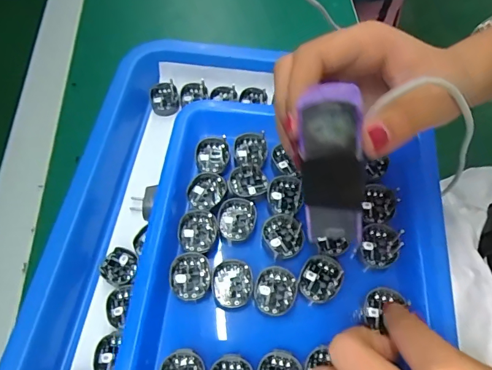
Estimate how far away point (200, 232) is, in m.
0.261
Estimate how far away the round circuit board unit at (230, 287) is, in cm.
24.8
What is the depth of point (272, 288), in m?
0.243
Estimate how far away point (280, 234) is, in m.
0.262
